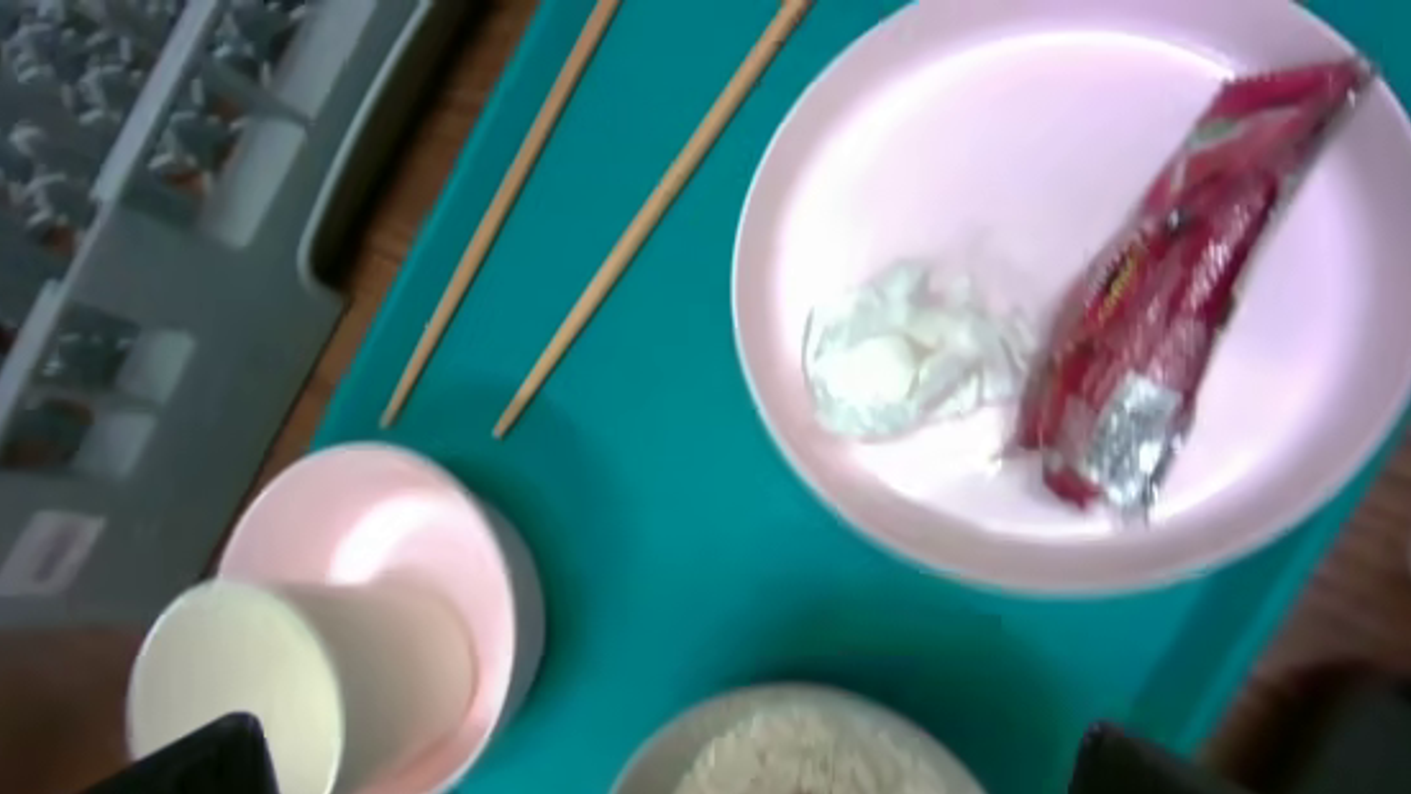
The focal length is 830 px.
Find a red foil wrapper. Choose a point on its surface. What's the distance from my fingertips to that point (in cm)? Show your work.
Where the fingertips would meet: at (663, 762), depth ≈ 9.5 cm
Red foil wrapper: at (1161, 283), depth ≈ 22.8 cm
Ahead = object depth - fingertip depth = 22.8 - 9.5 = 13.3 cm
Right of the fingertips ≈ 13.7 cm
Down from the fingertips ≈ -8.3 cm
Straight-line distance = sqrt(ahead^2 + right^2 + down^2) = sqrt(13.3^2 + 13.7^2 + (-8.3)^2) = 20.8 cm
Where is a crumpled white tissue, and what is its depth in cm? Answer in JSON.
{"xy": [894, 359], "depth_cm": 23.5}
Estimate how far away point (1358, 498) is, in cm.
21.8
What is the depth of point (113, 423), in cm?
28.2
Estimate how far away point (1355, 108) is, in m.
0.220
